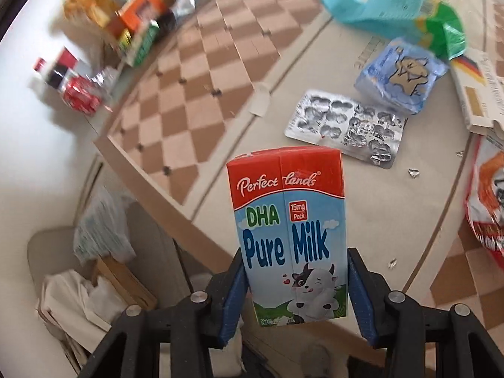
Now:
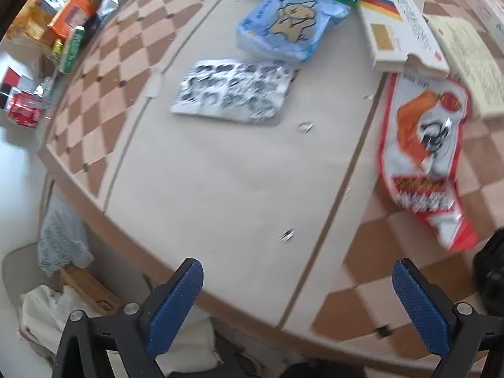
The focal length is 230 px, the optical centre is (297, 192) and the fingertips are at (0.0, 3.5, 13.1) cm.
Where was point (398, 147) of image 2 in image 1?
[479, 198]
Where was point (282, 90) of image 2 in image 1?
[399, 137]
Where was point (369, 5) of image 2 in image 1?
[460, 66]
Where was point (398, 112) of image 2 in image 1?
[480, 169]
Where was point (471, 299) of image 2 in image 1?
out of view
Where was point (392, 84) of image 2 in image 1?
[478, 144]
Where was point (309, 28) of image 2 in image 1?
[422, 85]
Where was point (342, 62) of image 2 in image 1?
[438, 116]
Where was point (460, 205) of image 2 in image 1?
out of view
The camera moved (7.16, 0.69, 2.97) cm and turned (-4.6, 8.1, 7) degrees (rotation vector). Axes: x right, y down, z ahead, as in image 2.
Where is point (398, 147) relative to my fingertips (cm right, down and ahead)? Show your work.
Match in image 1: (479, 198)
Lens distortion: too large to triangulate
Depth by eye ≈ 16.4 cm
Right of the camera ≈ 7.8 cm
Down from the camera ≈ -3.4 cm
Offset = (right, down, depth) - fingertips = (7.8, -3.4, 16.4) - (0.0, 3.5, 13.1) = (7.8, -6.9, 3.3) cm
Would closing now pinch that exact spot? no
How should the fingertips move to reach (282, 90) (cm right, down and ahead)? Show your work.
Match in image 1: (399, 137)
Lens distortion: too large to triangulate
Depth by eye ≈ 18.7 cm
Right of the camera ≈ -1.3 cm
Down from the camera ≈ -8.9 cm
Offset = (right, down, depth) - fingertips = (-1.3, -8.9, 18.7) - (0.0, 3.5, 13.1) = (-1.3, -12.4, 5.6) cm
Would closing now pinch that exact spot? no
